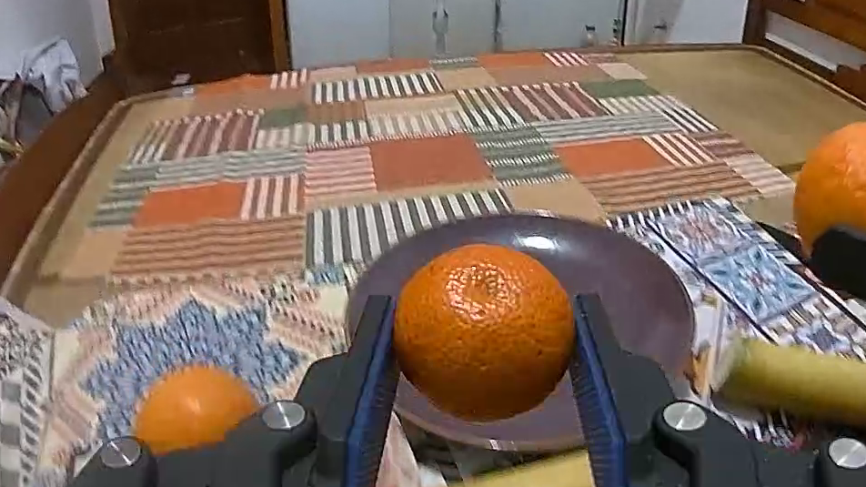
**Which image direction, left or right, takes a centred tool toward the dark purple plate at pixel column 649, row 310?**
Right.

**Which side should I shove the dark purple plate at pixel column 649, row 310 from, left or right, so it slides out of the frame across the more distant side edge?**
Right.

